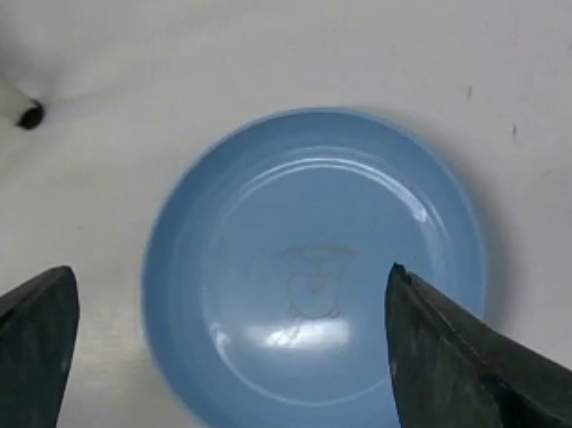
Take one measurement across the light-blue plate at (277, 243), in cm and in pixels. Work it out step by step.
Physical size: about 19.8 cm
Edges: (206, 422), (411, 134)
Size in pixels = sqrt((411 - 206)^2 + (422 - 134)^2) = 354 px
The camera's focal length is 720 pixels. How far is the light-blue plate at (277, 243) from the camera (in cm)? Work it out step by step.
Depth = focal length * physical size / size in pixels = 720 * 19.8 / 354 = 40.3 cm
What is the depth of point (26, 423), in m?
0.117
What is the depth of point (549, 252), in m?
0.382
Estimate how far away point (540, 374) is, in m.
0.090
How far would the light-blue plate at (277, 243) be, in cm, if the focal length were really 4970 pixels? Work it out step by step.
Depth = focal length * physical size / size in pixels = 4970 * 19.8 / 354 = 278.0 cm
